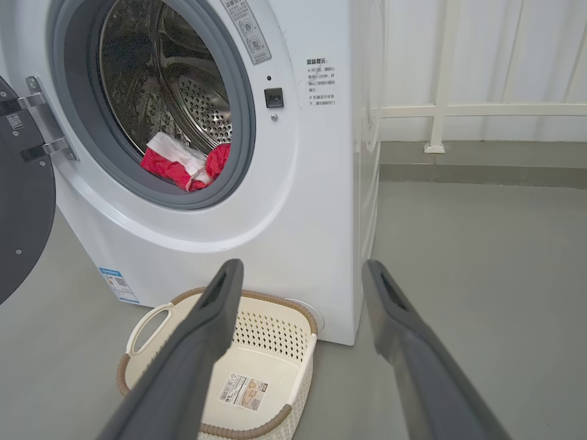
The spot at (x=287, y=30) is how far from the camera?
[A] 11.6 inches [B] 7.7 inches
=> [A] 11.6 inches
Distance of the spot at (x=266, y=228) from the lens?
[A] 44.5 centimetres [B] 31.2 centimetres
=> [A] 44.5 centimetres
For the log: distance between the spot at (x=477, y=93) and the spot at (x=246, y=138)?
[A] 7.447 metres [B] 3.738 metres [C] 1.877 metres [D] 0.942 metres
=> [D] 0.942 metres
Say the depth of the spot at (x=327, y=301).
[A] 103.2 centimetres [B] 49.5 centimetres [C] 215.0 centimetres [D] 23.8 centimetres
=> [B] 49.5 centimetres
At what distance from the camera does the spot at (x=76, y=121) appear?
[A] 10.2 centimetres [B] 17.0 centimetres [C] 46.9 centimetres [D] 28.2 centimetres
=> [C] 46.9 centimetres
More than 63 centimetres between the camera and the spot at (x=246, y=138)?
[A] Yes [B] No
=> [B] No
